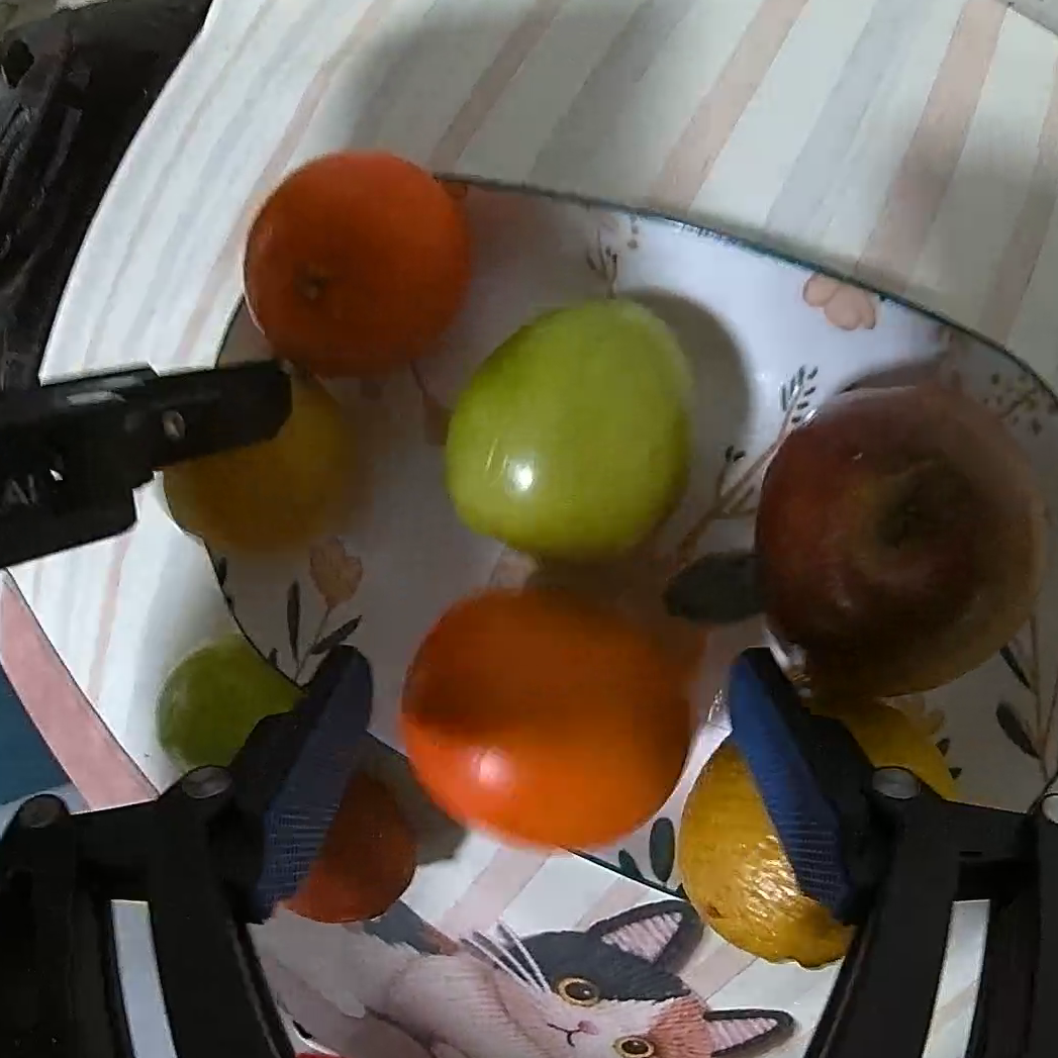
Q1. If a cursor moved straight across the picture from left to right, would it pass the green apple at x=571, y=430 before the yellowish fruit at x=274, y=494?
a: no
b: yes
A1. a

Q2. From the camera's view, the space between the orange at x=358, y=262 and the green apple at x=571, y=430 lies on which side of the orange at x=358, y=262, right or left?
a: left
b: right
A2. b

